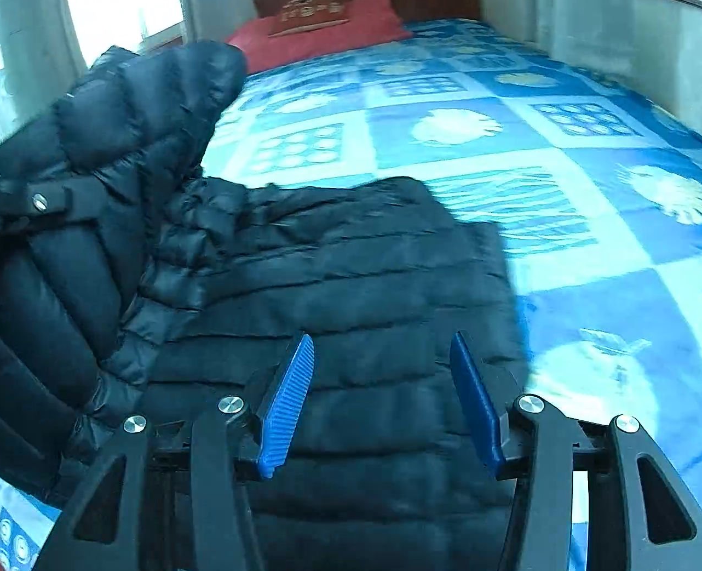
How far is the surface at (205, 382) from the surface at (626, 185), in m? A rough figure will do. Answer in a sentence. distance from the surface at (205, 382) to the surface at (626, 185) is roughly 0.46 m
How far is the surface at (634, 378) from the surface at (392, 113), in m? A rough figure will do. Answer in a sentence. distance from the surface at (634, 378) to the surface at (392, 113) is roughly 0.53 m
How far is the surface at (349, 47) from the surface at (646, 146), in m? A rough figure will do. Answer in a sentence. distance from the surface at (349, 47) to the surface at (646, 146) is roughly 1.16 m
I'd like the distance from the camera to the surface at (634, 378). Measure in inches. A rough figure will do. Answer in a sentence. Seen from the camera, the surface at (634, 378) lies at a depth of 7 in.
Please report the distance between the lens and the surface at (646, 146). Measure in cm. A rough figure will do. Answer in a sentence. In camera coordinates, the surface at (646, 146) has a depth of 33 cm.
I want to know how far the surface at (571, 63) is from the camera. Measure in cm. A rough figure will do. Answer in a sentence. The distance between the lens and the surface at (571, 63) is 49 cm.
